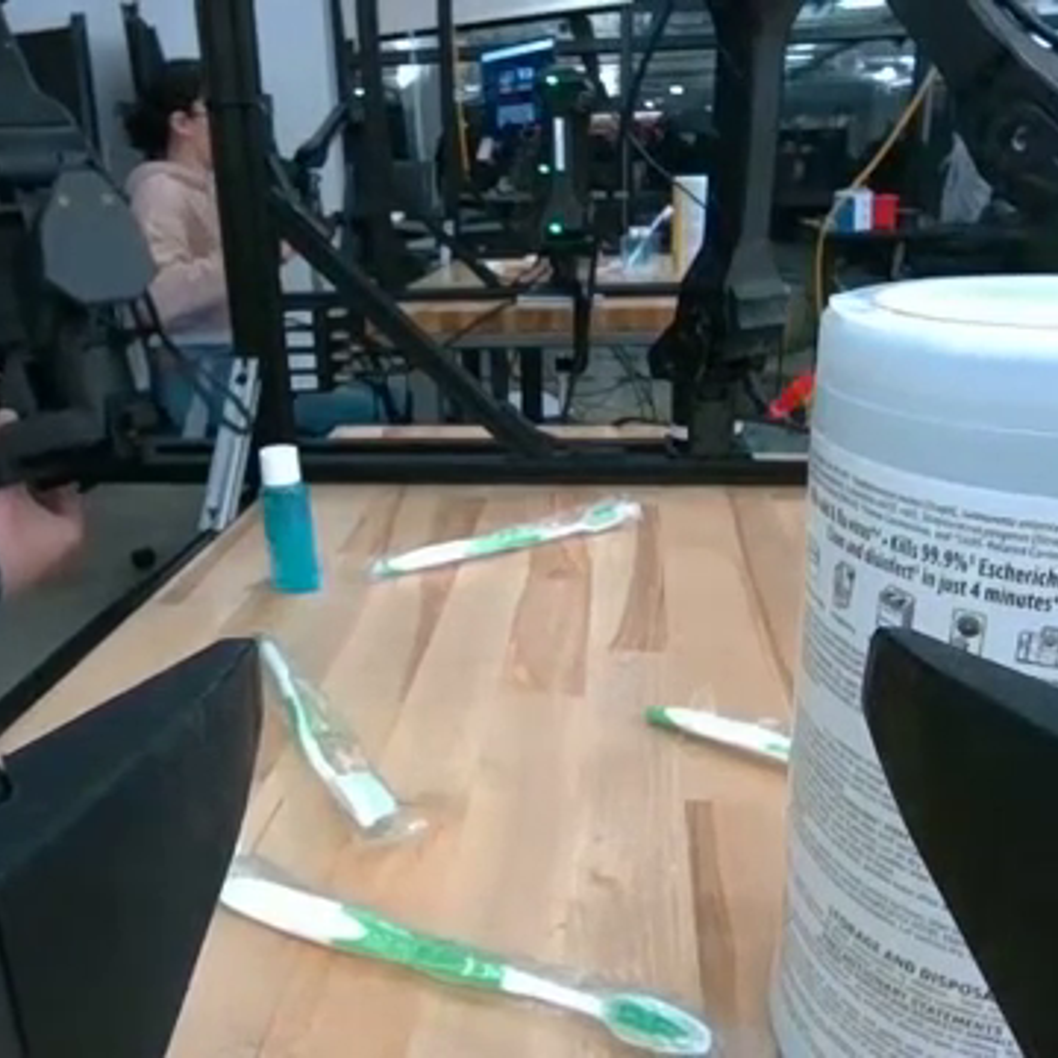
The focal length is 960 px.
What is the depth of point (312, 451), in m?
0.86
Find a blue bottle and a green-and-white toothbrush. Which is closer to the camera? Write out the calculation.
Blue bottle: at (280, 474), depth ≈ 56.9 cm
Green-and-white toothbrush: at (612, 512), depth ≈ 70.9 cm
Comparison: 56.9 < 70.9
Closer: blue bottle
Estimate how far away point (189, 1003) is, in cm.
30.2
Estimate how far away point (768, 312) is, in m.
0.72
